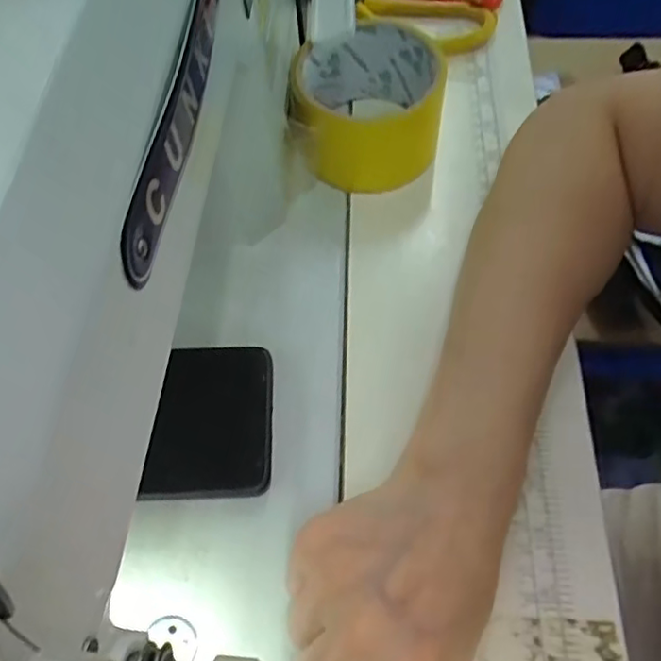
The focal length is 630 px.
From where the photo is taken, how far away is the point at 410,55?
37.1 centimetres

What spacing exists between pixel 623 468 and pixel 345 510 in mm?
938

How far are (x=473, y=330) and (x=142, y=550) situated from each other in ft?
0.621

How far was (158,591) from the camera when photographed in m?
0.279

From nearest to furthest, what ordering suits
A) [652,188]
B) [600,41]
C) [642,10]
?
[652,188] → [642,10] → [600,41]

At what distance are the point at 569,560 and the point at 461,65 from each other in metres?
0.302

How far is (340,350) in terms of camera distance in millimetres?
328

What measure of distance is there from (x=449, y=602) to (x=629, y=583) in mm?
274

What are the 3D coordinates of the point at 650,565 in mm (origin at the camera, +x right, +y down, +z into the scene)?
(219, 161, 431)

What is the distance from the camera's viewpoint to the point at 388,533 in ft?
0.784

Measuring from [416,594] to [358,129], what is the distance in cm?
23.0

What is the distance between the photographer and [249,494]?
29.4cm

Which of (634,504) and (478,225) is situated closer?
(478,225)

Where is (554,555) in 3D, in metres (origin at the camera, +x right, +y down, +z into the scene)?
(0.099, 0.100, 0.279)

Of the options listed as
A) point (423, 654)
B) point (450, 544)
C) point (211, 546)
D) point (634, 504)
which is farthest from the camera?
point (634, 504)

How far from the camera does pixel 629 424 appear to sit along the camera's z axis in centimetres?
82.1

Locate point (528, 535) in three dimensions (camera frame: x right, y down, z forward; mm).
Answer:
(89, 92, 283)

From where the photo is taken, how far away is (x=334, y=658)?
0.223 m

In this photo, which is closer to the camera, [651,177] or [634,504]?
[651,177]

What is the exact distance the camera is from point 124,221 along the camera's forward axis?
0.141 m

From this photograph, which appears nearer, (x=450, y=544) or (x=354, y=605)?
(x=354, y=605)

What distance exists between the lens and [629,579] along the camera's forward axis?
0.434 metres

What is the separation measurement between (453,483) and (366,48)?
0.264 meters
